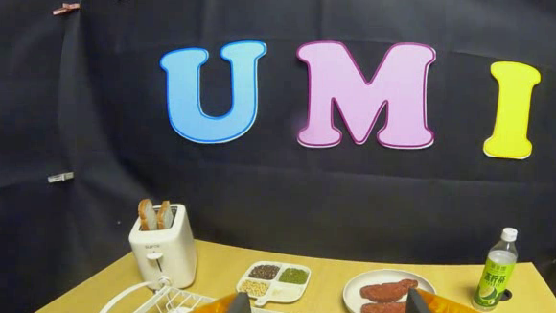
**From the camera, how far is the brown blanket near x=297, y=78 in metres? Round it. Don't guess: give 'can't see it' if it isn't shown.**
can't see it

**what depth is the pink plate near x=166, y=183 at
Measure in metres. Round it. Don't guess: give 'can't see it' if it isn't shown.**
can't see it

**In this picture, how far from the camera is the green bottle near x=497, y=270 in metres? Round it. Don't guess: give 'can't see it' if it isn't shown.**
0.44

